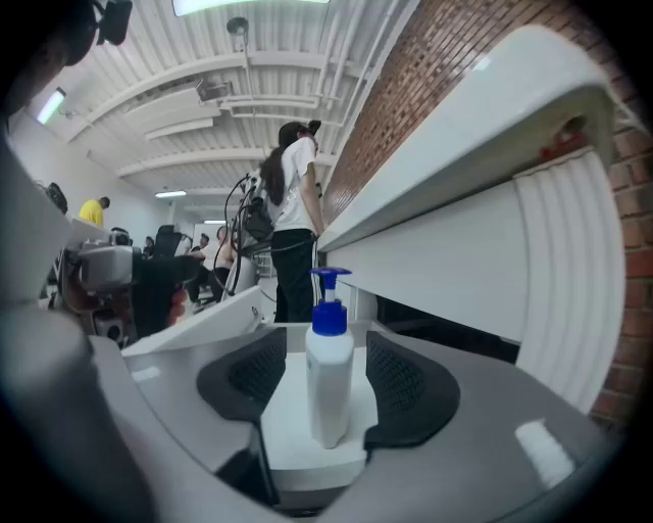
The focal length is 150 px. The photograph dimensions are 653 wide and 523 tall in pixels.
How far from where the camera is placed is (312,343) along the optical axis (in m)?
0.098

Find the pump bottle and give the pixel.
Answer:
(328,383)

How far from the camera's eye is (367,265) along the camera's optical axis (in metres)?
0.249

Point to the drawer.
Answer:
[291, 424]

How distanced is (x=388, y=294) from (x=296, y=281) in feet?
1.403

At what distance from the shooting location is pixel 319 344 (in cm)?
9.6

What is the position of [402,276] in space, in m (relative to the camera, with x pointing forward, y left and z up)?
(0.161, -0.083, -0.018)

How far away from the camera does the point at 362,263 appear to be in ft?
0.883

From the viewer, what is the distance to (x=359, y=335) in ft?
0.946

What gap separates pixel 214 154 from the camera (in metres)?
2.325

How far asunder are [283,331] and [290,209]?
1.902 feet

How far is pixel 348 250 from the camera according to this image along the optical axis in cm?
34.6

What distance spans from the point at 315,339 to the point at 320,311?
0.021 meters

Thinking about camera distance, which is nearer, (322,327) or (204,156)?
(322,327)

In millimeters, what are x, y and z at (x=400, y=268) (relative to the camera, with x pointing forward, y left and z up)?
(166, -83, -10)

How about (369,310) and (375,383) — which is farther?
(369,310)

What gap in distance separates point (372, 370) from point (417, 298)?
85 mm

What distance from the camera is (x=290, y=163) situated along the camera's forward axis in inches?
24.66

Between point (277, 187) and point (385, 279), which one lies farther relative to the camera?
point (277, 187)
